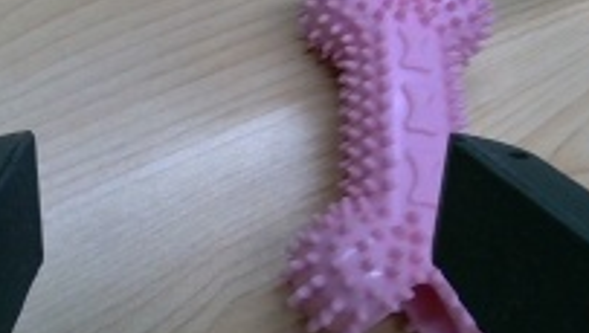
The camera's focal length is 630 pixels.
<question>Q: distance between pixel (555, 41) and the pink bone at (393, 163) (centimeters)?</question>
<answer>Approx. 11.3 centimeters</answer>
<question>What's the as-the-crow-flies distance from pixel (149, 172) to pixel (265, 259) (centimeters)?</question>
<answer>Approx. 4.0 centimeters</answer>
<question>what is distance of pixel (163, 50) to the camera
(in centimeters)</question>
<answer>Approx. 19.4 centimeters</answer>
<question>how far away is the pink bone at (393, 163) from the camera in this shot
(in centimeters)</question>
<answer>Approx. 16.0 centimeters</answer>
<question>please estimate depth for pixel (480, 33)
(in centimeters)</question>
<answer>Approx. 19.7 centimeters</answer>
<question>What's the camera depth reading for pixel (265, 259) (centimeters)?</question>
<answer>Approx. 17.0 centimeters</answer>
